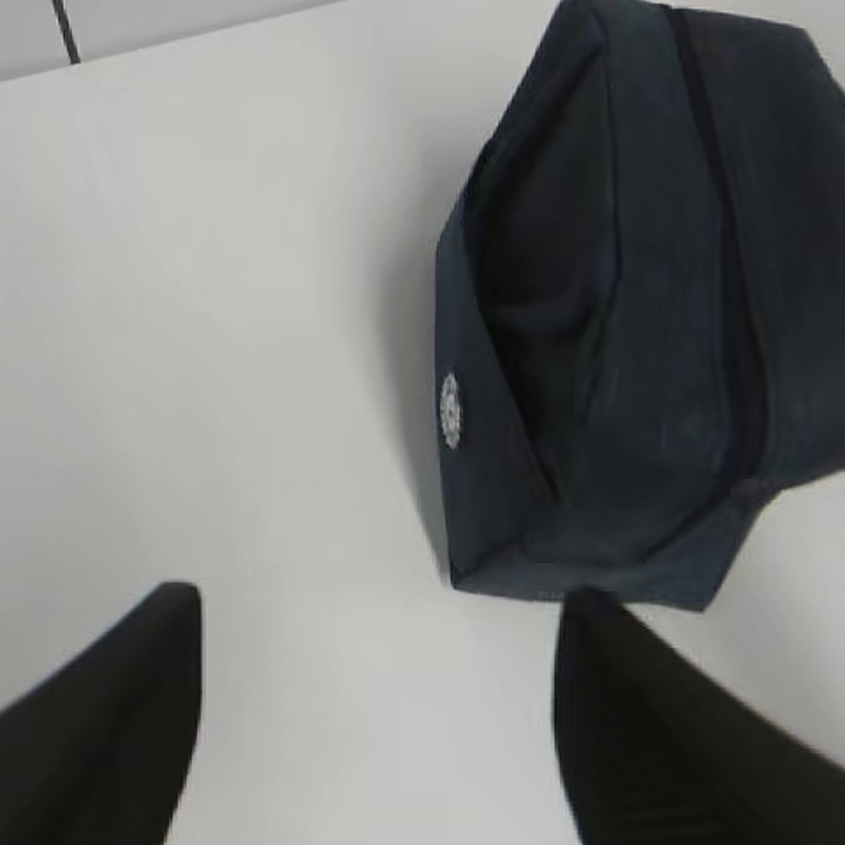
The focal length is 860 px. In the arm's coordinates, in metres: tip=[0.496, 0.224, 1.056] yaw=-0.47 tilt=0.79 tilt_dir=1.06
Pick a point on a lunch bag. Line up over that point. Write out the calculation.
Lunch bag: at (646, 300)
Where the gripper would land: (340, 733)
Error right in the image ≈ 0.093 m
Error up in the image ≈ 0.122 m
Image right, in the arm's axes = (cos(yaw), sin(yaw)) = (cos(-0.47), sin(-0.47)) = (0.892, -0.453)
Image up, in the arm's axes = (-sin(yaw), cos(yaw)) = (0.453, 0.892)
Move = error right · image right + error up · image up = 0.093 · (0.892, -0.453) + 0.122 · (0.453, 0.892) = (0.138, 0.067) m
Target = tip + move = (0.496, 0.224) + (0.138, 0.067) = (0.634, 0.291) m
Length of the move = √(0.138² + 0.067²) = 0.153 m
Lined up already (within 0.02 m)? 0.153 ≥ 0.02, so no
